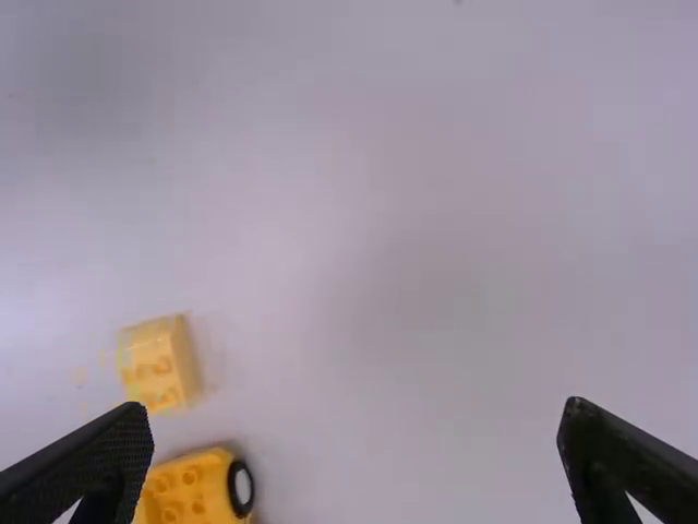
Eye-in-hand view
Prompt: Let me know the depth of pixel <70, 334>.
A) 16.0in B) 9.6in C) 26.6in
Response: B) 9.6in

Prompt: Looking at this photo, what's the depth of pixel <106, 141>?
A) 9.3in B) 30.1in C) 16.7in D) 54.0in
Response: A) 9.3in

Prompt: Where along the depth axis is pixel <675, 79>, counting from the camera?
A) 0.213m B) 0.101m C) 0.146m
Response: A) 0.213m

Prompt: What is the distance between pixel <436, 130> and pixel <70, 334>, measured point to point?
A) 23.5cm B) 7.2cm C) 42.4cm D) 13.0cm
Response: A) 23.5cm

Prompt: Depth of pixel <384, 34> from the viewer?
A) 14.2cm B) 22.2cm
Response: B) 22.2cm

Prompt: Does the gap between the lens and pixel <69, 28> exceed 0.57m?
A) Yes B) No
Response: B) No

